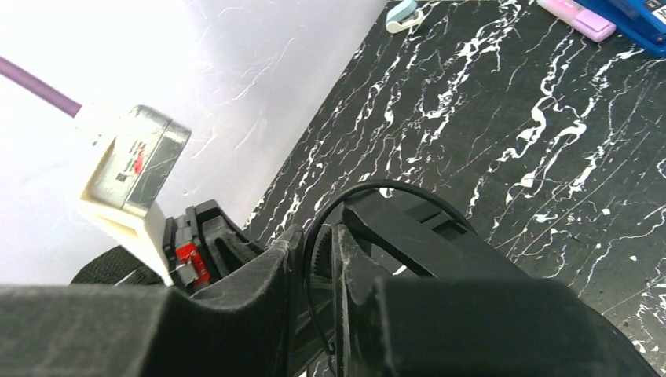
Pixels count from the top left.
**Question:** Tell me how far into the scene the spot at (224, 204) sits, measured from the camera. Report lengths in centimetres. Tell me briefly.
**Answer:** I'd say 67.8 cm.

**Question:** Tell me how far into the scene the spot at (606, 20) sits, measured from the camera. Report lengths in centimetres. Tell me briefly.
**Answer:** I'd say 39.6 cm.

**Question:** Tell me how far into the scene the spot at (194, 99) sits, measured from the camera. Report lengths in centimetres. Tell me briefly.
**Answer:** I'd say 56.9 cm.

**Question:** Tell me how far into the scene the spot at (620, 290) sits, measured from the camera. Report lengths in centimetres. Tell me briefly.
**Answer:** I'd say 30.7 cm.

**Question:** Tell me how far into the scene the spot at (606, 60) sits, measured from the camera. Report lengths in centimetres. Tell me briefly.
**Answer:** I'd say 39.1 cm.

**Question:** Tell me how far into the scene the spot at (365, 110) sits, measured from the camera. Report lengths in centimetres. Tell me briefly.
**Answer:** I'd say 60.5 cm.

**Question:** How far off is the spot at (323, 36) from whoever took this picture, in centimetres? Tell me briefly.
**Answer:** The camera is 67.3 cm from the spot at (323, 36).

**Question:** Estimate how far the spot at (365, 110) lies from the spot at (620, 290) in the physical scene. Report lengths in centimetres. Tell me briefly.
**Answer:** ~43.1 cm

